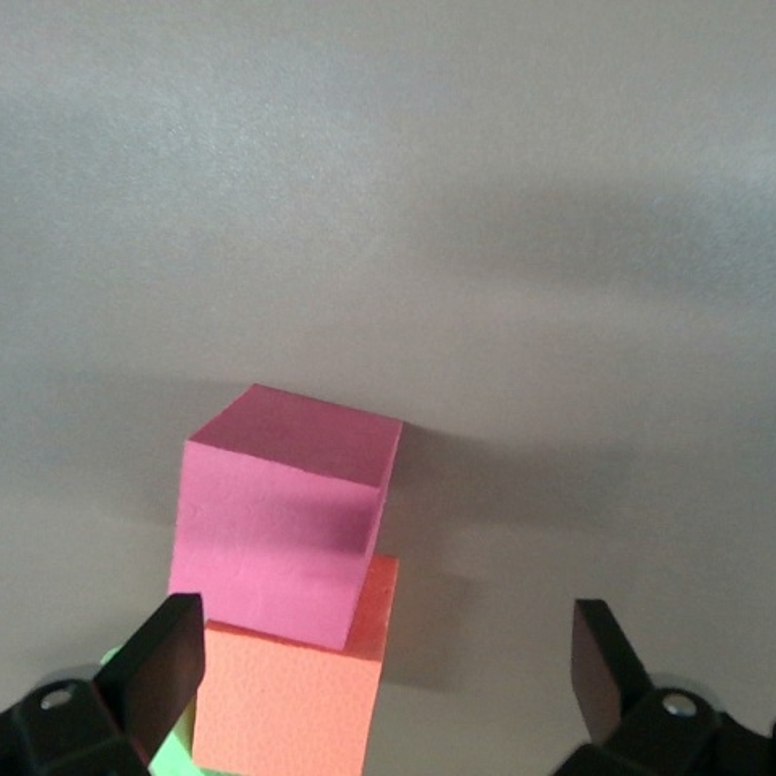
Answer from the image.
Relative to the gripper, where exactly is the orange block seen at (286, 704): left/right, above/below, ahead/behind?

1.5 in to the left, then 1.8 in down, then 1.6 in forward.

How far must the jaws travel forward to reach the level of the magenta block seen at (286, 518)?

~1.1 in.

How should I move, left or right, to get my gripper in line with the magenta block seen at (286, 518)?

Left.

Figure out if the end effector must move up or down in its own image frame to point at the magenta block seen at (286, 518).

Up.

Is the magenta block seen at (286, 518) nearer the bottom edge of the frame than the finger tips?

No.

